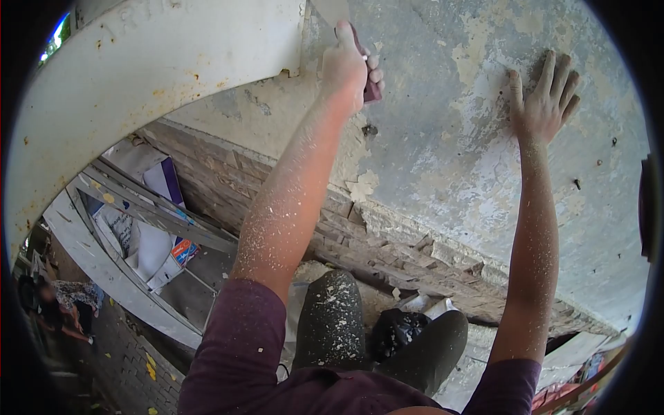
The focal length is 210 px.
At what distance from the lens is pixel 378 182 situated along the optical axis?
474 millimetres

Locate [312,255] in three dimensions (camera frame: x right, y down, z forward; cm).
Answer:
(-10.0, 23.8, 104.5)

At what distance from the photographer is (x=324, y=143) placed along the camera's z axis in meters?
0.222

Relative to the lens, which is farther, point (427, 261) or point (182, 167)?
point (182, 167)

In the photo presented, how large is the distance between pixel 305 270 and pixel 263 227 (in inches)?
28.86

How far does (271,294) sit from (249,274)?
0.107 feet

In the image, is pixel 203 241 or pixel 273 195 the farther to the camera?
pixel 203 241

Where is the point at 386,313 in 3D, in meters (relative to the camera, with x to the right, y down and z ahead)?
(0.202, 0.390, 0.707)

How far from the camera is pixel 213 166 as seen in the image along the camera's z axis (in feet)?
2.497

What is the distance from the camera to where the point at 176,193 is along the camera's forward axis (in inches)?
42.80

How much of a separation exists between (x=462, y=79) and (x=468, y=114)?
0.194 ft

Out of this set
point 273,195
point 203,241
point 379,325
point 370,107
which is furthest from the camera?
point 379,325

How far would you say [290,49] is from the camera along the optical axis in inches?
9.69

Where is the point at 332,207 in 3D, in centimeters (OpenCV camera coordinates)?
(0.2, -0.3, 60.3)

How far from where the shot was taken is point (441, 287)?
0.745m

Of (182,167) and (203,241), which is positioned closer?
(203,241)

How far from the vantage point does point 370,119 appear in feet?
1.151

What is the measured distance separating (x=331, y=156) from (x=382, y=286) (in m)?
0.988

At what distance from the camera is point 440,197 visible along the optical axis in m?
0.421

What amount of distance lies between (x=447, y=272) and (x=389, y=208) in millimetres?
325

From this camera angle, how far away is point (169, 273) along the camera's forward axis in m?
1.175

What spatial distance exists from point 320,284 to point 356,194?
0.288 meters

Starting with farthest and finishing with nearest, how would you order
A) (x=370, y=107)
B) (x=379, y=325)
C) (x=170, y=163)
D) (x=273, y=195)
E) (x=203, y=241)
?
(x=170, y=163), (x=379, y=325), (x=203, y=241), (x=370, y=107), (x=273, y=195)
